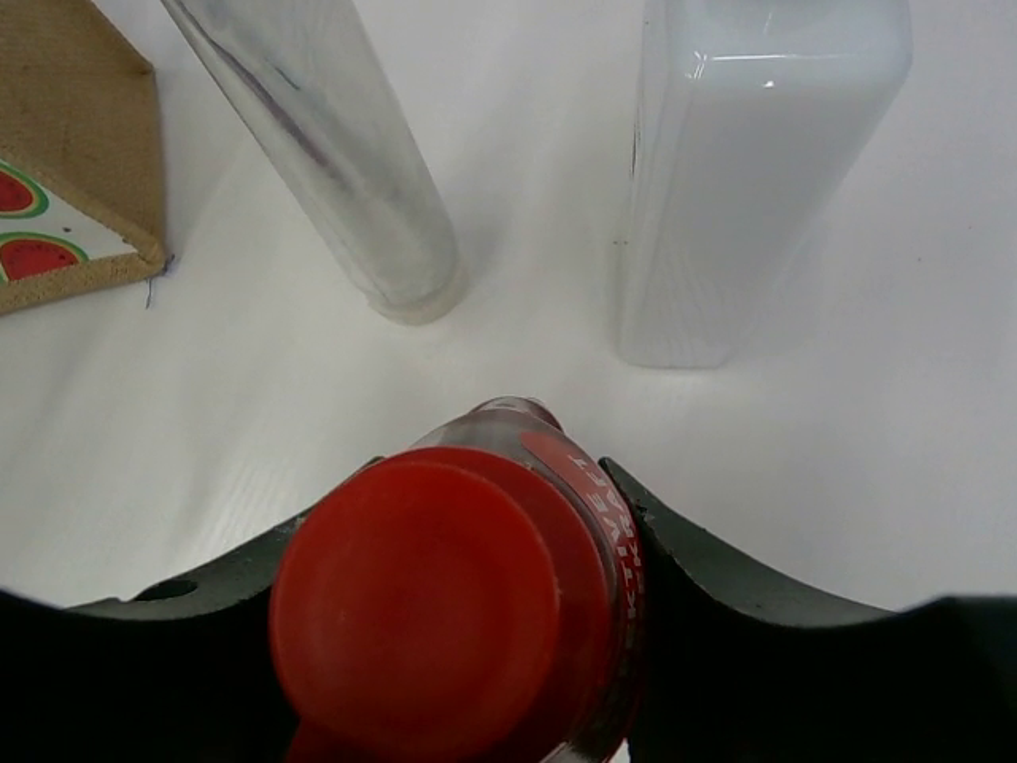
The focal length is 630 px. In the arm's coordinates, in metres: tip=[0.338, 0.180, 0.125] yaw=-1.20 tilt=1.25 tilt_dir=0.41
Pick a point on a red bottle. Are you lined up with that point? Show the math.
Red bottle: pixel (453, 614)
Spot straight below the gripper: (526, 537)
Offset right in the picture ≈ 0.006 m, after correcting for the viewing angle (in raw pixels, the point is left of the landing spot)
Offset up in the picture ≈ -0.034 m
Picture right, in the arm's axes = (cos(yaw), sin(yaw)) = (cos(-1.20), sin(-1.20)) = (0.362, -0.932)
Picture up, in the arm's axes = (-sin(yaw), cos(yaw)) = (0.932, 0.362)
Move = offset right × picture right + offset up × picture up = 0.006 × (0.362, -0.932) + (-0.034) × (0.932, 0.362) = (-0.030, -0.018) m
Target = tip + move = (0.338, 0.180) + (-0.030, -0.018) = (0.308, 0.162) m
Distance to move = √((-0.030)² + (-0.018)²) = 0.035 m
Lined up (within 0.02 m)? 0.035 ≥ 0.02, so no
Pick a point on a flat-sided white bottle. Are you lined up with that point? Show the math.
Flat-sided white bottle: pixel (747, 175)
Spot straight below the gripper: (526, 537)
Offset right in the picture ≈ 0.061 m
Offset up in the picture ≈ 0.060 m
Picture right, in the arm's axes = (cos(yaw), sin(yaw)) = (cos(-1.20), sin(-1.20)) = (0.362, -0.932)
Picture up, in the arm's axes = (-sin(yaw), cos(yaw)) = (0.932, 0.362)
Move = offset right × picture right + offset up × picture up = 0.061 × (0.362, -0.932) + 0.060 × (0.932, 0.362) = (0.078, -0.035) m
Target = tip + move = (0.338, 0.180) + (0.078, -0.035) = (0.416, 0.145) m
Distance to move = √(0.078² + (-0.035)²) = 0.085 m
Lined up (within 0.02 m)? 0.085 ≥ 0.02, so no
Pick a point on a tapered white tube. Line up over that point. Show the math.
Tapered white tube: pixel (320, 142)
Spot straight below the gripper: (526, 537)
Offset right in the picture ≈ -0.046 m
Offset up in the picture ≈ 0.086 m
Picture right, in the arm's axes = (cos(yaw), sin(yaw)) = (cos(-1.20), sin(-1.20)) = (0.362, -0.932)
Picture up, in the arm's axes = (-sin(yaw), cos(yaw)) = (0.932, 0.362)
Move = offset right × picture right + offset up × picture up = -0.046 × (0.362, -0.932) + 0.086 × (0.932, 0.362) = (0.064, 0.074) m
Target = tip + move = (0.338, 0.180) + (0.064, 0.074) = (0.402, 0.254) m
Distance to move = √(0.064² + 0.074²) = 0.098 m
Already lined up (within 0.02 m)? 0.098 ≥ 0.02, so no
